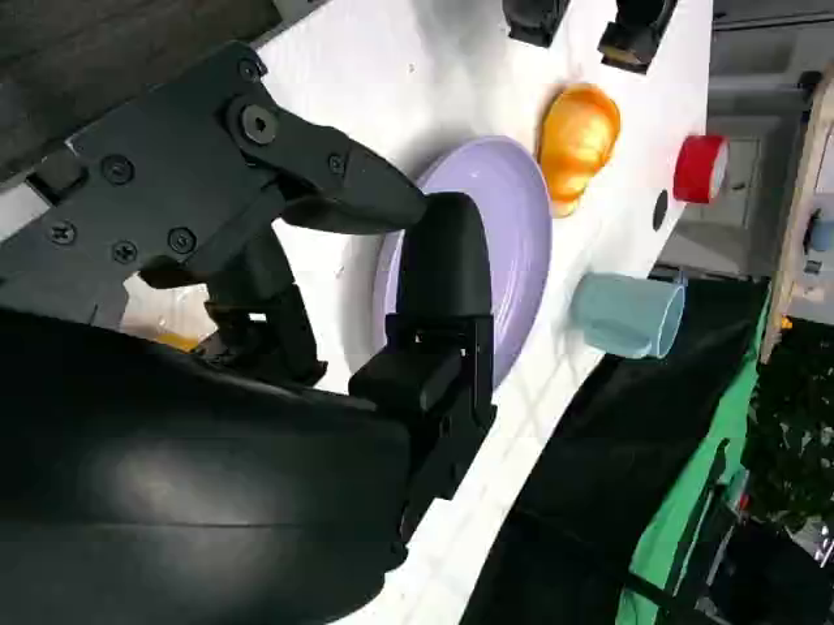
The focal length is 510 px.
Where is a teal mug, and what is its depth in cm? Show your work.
Location: (627, 315)
Endpoints: (571, 309), (679, 323)
Span in the image = √((679 - 571)² + (323 - 309)²) = 109 px
Real span ≈ 11.0 cm
Depth = focal length · real span / span in the image = 510 · 11.0 / 109 = 51.5 cm
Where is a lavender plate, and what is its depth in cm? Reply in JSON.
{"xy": [493, 169], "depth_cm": 34.9}
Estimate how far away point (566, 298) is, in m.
0.53
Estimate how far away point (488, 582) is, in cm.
88.6
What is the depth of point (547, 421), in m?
0.58
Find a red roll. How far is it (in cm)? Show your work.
Location: (705, 152)
Endpoints: (695, 202), (706, 135)
Span in the image = √((706 - 695)² + (202 - 135)²) = 68 px
Real span ≈ 9.1 cm
Depth = focal length · real span / span in the image = 510 · 9.1 / 68 = 68.2 cm
